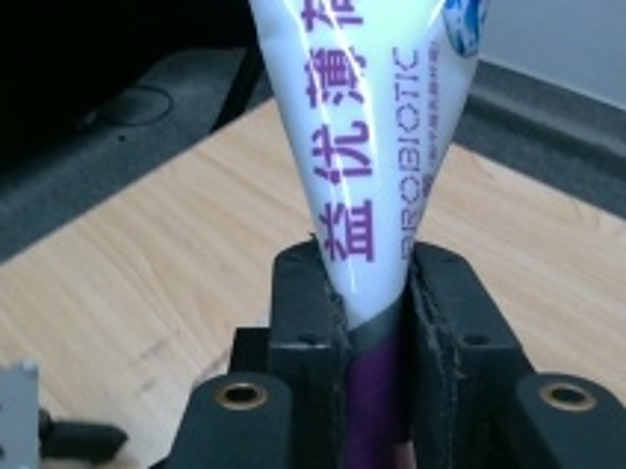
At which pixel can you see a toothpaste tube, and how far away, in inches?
(x=364, y=89), 3.2 inches
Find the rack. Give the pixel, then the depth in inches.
This photo doesn't show any rack.
